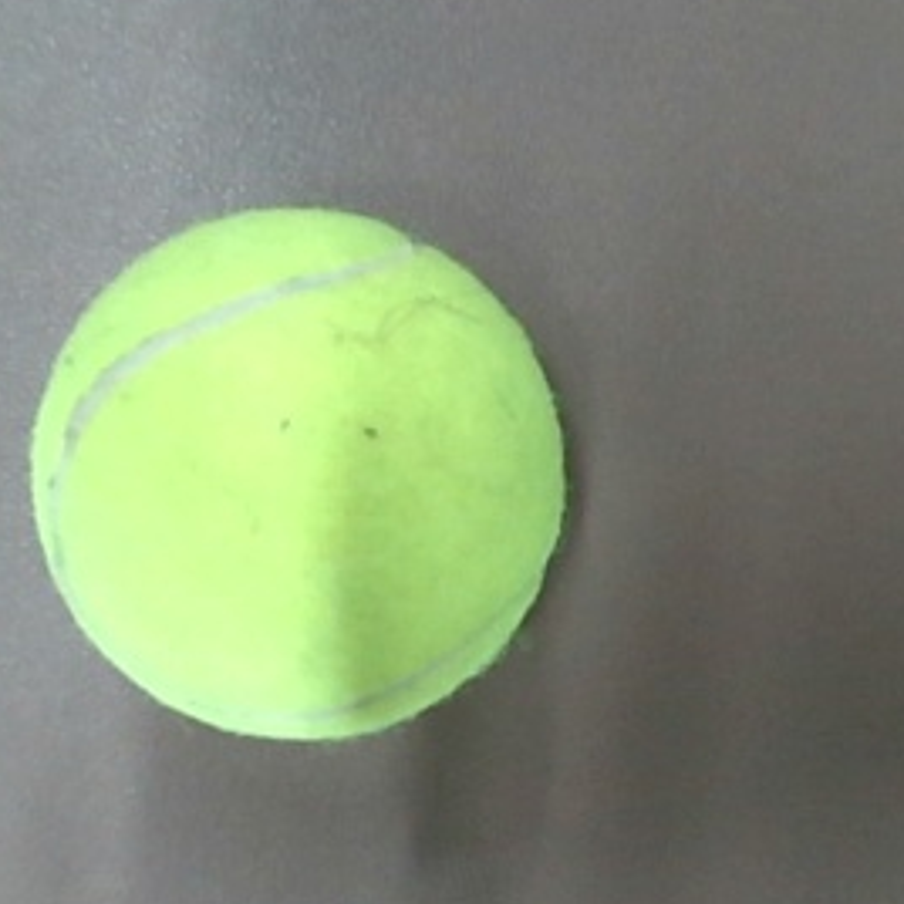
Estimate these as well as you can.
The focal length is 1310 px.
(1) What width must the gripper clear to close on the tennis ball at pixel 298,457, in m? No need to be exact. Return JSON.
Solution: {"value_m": 0.06}
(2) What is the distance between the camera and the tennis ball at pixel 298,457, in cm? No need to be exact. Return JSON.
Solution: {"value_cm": 14}
